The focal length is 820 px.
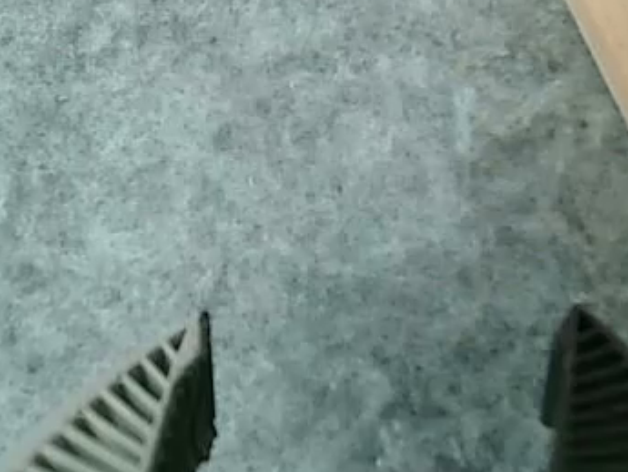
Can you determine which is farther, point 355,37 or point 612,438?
point 355,37

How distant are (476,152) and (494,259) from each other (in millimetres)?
20

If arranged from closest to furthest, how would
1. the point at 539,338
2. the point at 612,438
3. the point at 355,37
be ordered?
the point at 612,438, the point at 539,338, the point at 355,37

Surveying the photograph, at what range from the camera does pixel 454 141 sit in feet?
0.496

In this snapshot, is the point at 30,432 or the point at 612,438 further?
the point at 30,432

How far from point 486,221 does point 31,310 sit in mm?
88

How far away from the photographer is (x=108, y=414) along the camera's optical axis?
0.328 feet

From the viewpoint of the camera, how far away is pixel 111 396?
10.0 cm

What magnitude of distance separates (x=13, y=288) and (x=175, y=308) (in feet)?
0.112

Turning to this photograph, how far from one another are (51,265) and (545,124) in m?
0.097

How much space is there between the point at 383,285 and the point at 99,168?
62 mm

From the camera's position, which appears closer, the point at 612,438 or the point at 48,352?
the point at 612,438

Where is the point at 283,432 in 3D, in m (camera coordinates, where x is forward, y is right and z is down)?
(0.144, -0.005, 0.034)

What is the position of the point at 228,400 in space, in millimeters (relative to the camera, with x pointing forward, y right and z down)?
(147, -15, 29)

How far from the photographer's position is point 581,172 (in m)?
0.145

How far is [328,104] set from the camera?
0.158 metres

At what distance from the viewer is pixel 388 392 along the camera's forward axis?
142mm

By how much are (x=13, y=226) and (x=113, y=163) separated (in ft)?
0.079

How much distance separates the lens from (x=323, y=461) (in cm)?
14.1

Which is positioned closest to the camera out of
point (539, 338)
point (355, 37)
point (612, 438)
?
point (612, 438)

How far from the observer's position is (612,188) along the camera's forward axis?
14.3 cm

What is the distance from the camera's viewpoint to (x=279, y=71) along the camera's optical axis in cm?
16.2

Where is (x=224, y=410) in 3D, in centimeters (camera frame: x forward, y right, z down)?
(14.6, -1.6, 3.1)
